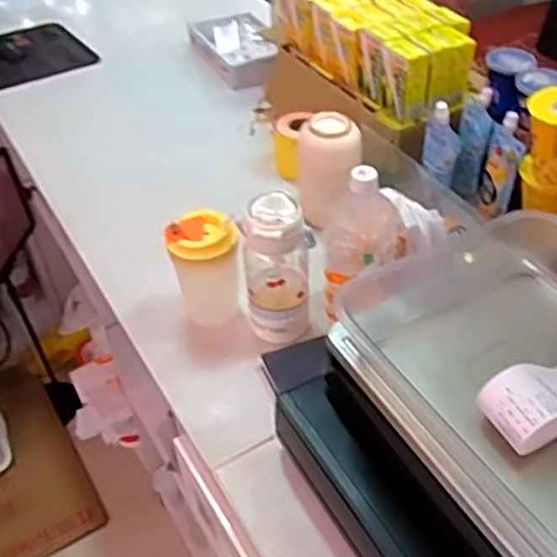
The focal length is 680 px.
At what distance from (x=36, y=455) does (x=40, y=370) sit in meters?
0.205

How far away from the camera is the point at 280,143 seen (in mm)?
1098

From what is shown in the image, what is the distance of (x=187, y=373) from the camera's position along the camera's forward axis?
0.811 meters

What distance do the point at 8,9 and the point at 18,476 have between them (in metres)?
0.994

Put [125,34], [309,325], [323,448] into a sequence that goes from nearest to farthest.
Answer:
[323,448] < [309,325] < [125,34]

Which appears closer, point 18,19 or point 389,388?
point 389,388

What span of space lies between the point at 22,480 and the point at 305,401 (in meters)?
1.071

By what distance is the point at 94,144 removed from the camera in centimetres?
116.6

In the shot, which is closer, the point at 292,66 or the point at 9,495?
the point at 292,66

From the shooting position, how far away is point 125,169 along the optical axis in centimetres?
113.6

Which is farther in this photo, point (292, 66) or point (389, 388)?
point (292, 66)

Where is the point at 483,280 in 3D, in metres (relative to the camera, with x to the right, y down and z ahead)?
(0.213, 0.002, 0.686)

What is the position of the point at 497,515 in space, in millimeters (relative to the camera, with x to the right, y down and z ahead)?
(164, 178, 489)

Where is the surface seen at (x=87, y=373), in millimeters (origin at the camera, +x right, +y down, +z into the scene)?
(-366, 186, 1367)

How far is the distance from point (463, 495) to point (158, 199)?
73.0 cm

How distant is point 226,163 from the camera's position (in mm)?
1159

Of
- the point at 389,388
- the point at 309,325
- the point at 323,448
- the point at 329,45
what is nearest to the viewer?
the point at 389,388

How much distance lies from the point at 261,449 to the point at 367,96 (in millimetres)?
594

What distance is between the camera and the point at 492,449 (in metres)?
0.534

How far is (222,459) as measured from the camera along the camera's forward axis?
74.2 centimetres

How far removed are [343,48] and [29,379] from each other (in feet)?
3.539

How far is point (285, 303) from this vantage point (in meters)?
0.813

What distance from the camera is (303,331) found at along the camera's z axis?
0.853 metres
